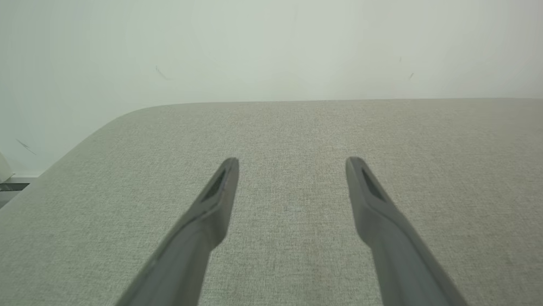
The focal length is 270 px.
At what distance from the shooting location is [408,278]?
6.0 cm

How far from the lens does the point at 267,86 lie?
0.647 meters

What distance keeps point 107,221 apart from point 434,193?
31.5cm

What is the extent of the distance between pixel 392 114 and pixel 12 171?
1.087 meters

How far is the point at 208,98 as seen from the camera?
66.6cm

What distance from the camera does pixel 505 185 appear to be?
0.791 ft

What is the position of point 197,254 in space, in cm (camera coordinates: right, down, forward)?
(-2.1, 2.8, 7.5)

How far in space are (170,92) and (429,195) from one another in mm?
620

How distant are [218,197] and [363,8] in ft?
1.972

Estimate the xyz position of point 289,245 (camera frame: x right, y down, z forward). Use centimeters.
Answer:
(1.5, 7.5, 21.3)

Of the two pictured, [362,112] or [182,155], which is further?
[362,112]

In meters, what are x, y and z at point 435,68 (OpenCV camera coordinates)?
(0.387, -0.199, 0.591)

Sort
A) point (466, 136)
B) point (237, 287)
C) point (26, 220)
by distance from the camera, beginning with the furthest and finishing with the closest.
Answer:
point (466, 136) > point (26, 220) > point (237, 287)

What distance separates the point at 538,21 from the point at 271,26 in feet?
1.932

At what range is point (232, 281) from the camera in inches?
7.67

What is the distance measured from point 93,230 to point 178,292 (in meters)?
0.236

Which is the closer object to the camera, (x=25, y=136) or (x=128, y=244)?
(x=128, y=244)

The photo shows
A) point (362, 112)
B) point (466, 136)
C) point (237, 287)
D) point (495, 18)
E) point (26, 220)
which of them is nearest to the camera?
point (237, 287)

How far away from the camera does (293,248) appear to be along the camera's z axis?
0.210 metres

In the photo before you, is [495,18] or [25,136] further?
[25,136]

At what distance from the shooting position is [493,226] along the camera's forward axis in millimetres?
207

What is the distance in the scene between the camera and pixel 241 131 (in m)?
0.374

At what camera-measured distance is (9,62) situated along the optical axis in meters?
0.664
